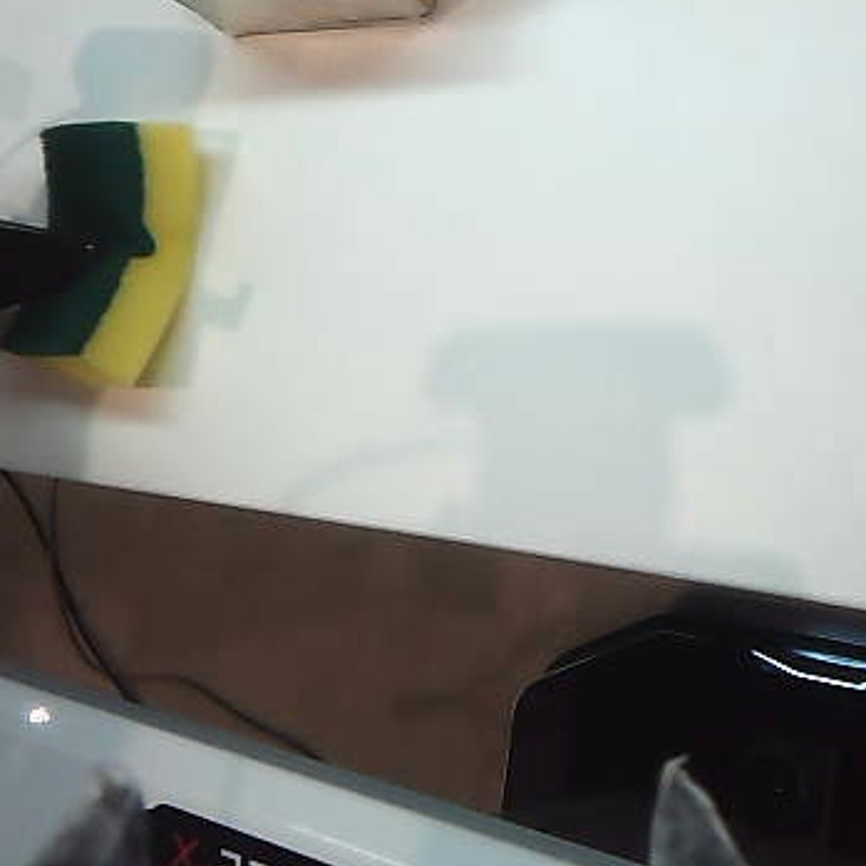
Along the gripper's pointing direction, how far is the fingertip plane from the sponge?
0.34 metres
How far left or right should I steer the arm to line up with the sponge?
left by 0.15 metres
